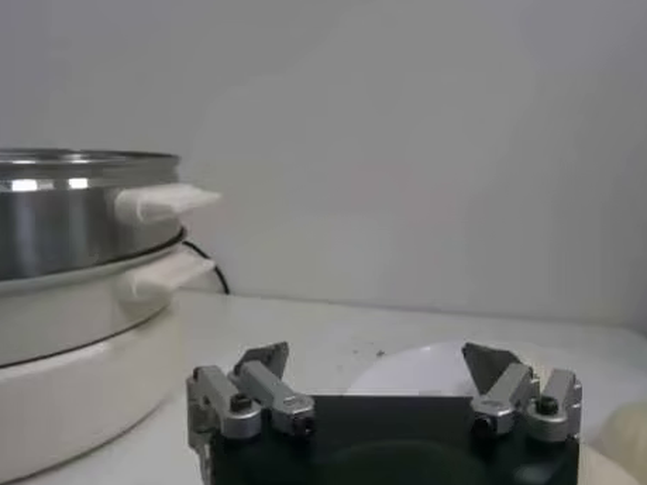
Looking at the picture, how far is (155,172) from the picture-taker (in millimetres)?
371

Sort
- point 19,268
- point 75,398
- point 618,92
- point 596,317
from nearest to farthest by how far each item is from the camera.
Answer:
point 19,268 → point 75,398 → point 618,92 → point 596,317

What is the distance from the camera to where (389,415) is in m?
0.151

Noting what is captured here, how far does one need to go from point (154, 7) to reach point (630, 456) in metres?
0.768

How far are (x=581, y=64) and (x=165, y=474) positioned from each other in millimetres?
622

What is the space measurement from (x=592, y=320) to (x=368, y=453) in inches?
23.53

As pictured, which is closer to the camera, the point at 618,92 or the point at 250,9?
the point at 618,92

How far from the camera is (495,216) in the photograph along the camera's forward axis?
2.012 feet

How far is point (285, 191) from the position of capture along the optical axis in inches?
26.92

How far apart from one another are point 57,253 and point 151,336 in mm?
113

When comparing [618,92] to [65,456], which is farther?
[618,92]

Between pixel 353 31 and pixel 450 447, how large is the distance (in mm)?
592

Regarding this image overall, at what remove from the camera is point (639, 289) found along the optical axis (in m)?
0.583

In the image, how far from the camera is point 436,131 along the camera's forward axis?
0.612m

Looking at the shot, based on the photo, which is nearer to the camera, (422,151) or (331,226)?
(422,151)

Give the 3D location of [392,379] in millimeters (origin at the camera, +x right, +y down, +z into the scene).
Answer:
(67, 133, 442)

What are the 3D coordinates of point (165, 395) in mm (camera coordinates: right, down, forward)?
(-140, 136, 420)

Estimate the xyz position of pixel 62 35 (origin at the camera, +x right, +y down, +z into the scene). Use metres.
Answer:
(-0.392, -0.312, 0.722)

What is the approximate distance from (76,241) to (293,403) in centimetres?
23.5

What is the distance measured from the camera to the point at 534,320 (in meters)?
0.633

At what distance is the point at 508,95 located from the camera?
0.579 m

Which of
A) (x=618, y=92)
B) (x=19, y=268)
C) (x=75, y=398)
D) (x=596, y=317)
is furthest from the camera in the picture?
(x=596, y=317)

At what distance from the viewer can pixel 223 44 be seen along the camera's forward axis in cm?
66.5
